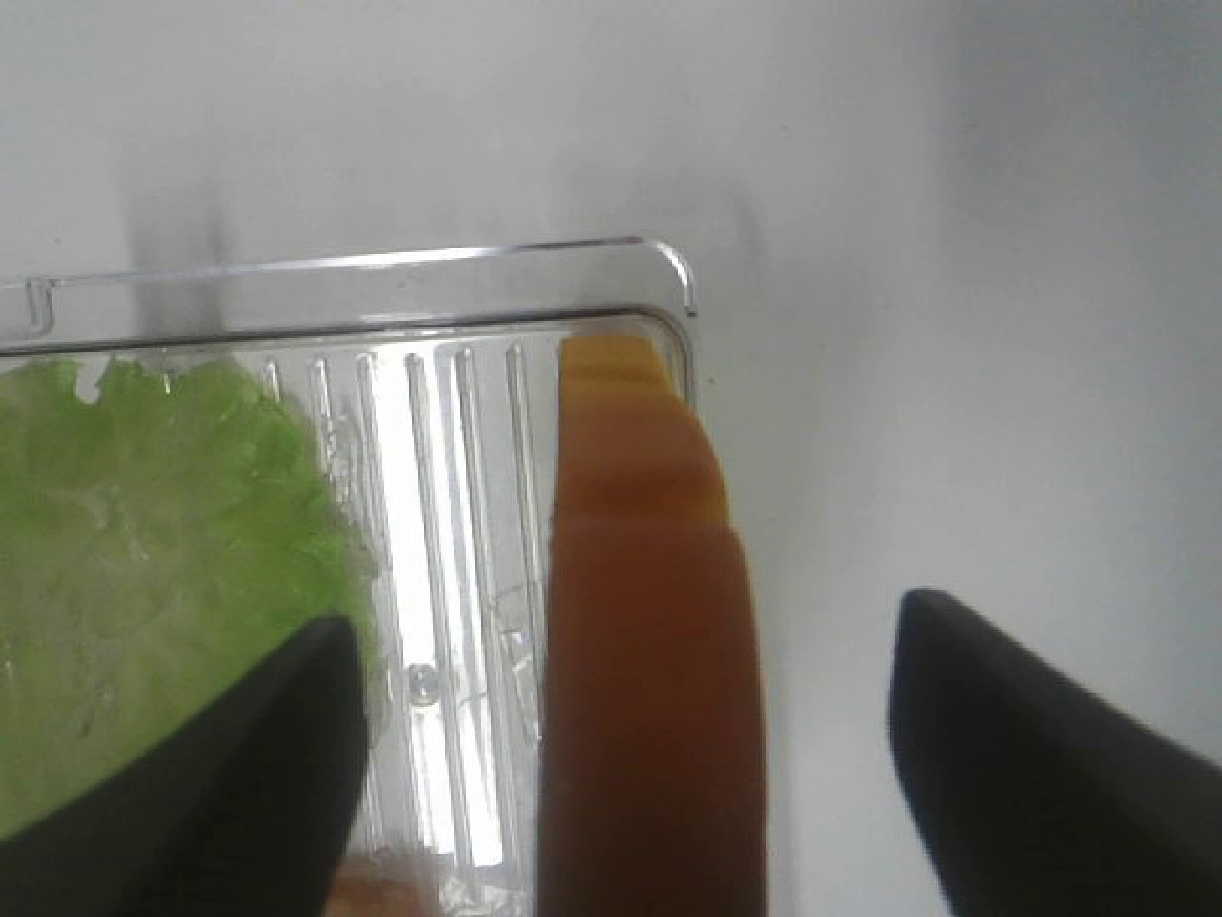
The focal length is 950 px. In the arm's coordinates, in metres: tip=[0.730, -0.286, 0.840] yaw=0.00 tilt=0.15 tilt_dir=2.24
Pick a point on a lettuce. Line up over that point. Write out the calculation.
Lettuce: at (153, 574)
Going straight down, the gripper lands at: (641, 457)
Offset right in the image: about -0.097 m
Offset up in the image: about -0.019 m
Image right, in the arm's axes = (cos(yaw), sin(yaw)) = (cos(0.00), sin(0.00)) = (1.000, 0.000)
Image up, in the arm's axes = (-sin(yaw), cos(yaw)) = (0.000, 1.000)
Move = offset right * image right + offset up * image up = -0.097 * (1.000, 0.000) + (-0.019) * (0.000, 1.000) = (-0.097, -0.019) m
Target = tip + move = (0.730, -0.286) + (-0.097, -0.019) = (0.633, -0.305) m
Distance to move = sqrt((-0.097)^2 + (-0.019)^2) = 0.099 m
Lined up before the move (within 0.02 m)? 0.099 >= 0.02, so no
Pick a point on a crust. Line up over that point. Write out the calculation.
Crust: at (640, 669)
Going straight down, the gripper lands at: (641, 457)
Offset right in the image: about 0.004 m
Offset up in the image: about 0.020 m (as if seen from straight overhead; perspective puts the point's pixel below the landing spot)
Image right, in the arm's axes = (cos(yaw), sin(yaw)) = (cos(0.00), sin(0.00)) = (1.000, 0.000)
Image up, in the arm's axes = (-sin(yaw), cos(yaw)) = (0.000, 1.000)
Move = offset right * image right + offset up * image up = 0.004 * (1.000, 0.000) + 0.020 * (0.000, 1.000) = (0.004, 0.020) m
Target = tip + move = (0.730, -0.286) + (0.004, 0.020) = (0.734, -0.266) m
Distance to move = sqrt(0.004^2 + 0.020^2) = 0.02040 m
Lined up before the move (within 0.02 m)? 0.02040 >= 0.02, so no
